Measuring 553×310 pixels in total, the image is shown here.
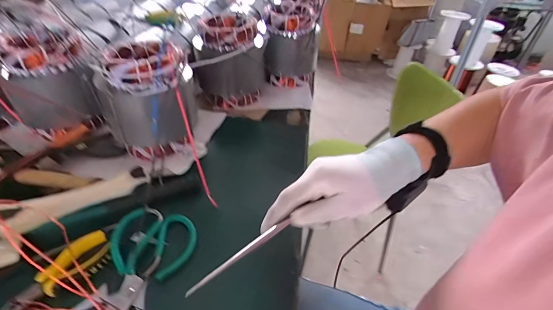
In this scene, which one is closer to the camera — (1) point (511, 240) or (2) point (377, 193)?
(1) point (511, 240)

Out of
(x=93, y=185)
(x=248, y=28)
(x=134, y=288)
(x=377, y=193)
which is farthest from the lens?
(x=248, y=28)

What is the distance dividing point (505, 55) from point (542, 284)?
2.588 metres

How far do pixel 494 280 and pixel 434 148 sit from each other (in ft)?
0.513

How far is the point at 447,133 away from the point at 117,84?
0.483 meters

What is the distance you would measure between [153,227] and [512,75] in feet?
8.883

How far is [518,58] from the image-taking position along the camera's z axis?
218.0cm

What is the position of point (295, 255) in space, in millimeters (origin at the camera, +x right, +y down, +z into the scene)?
(27, 143, 436)

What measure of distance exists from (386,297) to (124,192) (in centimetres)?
109.4

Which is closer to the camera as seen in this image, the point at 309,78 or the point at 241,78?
the point at 241,78

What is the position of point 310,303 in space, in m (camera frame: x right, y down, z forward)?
(0.065, 0.282, 0.580)

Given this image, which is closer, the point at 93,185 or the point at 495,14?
the point at 93,185

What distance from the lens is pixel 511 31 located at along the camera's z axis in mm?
2047

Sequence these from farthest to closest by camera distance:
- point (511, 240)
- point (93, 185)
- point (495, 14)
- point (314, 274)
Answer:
1. point (495, 14)
2. point (314, 274)
3. point (93, 185)
4. point (511, 240)

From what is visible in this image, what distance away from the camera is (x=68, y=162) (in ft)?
1.771

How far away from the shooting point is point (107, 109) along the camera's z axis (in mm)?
510

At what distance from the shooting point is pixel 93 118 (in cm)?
62.1

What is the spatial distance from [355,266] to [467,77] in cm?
159.0

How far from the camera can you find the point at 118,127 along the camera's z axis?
0.528 metres

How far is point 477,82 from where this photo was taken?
7.149 feet

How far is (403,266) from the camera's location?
4.193ft

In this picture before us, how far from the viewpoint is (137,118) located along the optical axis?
520 millimetres

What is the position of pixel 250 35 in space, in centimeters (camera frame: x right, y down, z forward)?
(-5.8, -26.9, 68.8)
